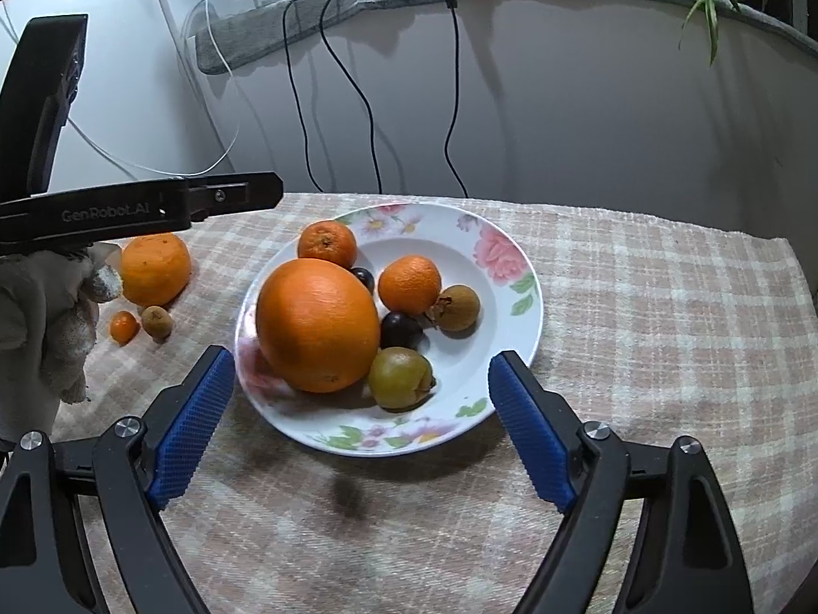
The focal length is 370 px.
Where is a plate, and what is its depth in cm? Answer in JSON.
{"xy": [467, 247], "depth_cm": 23.2}
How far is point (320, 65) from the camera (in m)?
0.460
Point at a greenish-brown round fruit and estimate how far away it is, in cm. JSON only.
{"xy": [401, 374], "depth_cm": 16.9}
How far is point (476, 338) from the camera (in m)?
0.196
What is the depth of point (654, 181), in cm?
36.1
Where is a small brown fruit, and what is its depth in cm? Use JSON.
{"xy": [453, 312], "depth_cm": 19.7}
